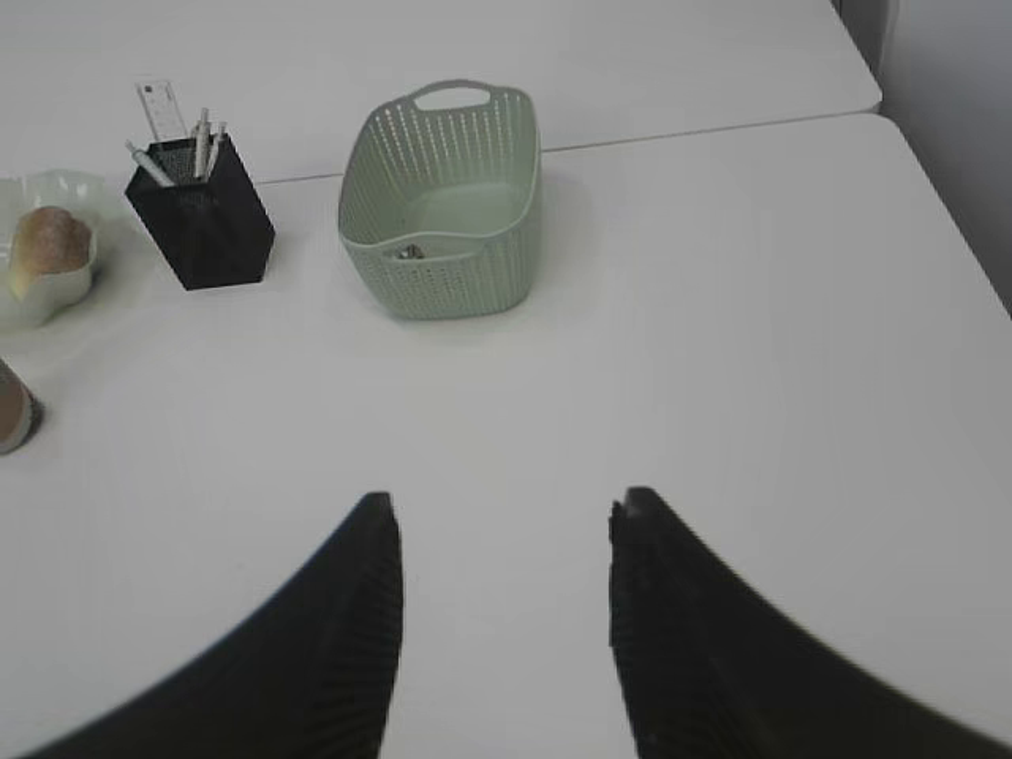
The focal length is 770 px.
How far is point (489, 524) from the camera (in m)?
0.50
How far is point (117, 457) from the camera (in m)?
0.58
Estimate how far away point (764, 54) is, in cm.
80.4
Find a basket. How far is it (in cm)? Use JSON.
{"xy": [446, 207], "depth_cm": 71.9}
